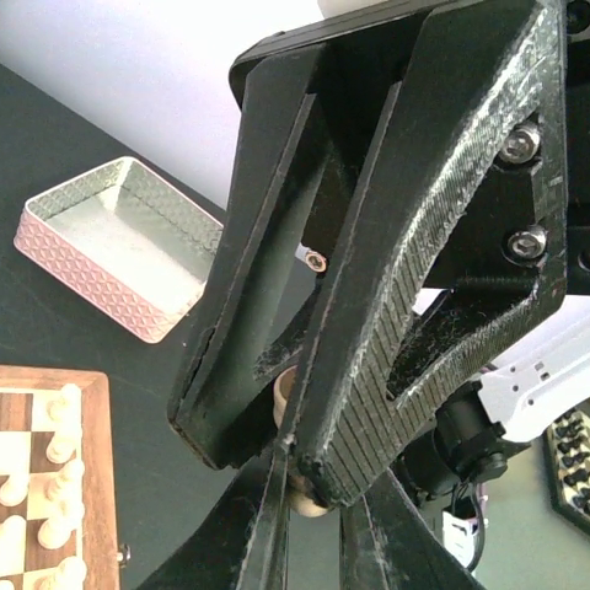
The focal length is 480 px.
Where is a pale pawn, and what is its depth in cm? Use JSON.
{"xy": [11, 494], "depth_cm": 30.6}
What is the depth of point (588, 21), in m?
0.088
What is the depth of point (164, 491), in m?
0.391
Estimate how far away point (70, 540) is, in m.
0.311
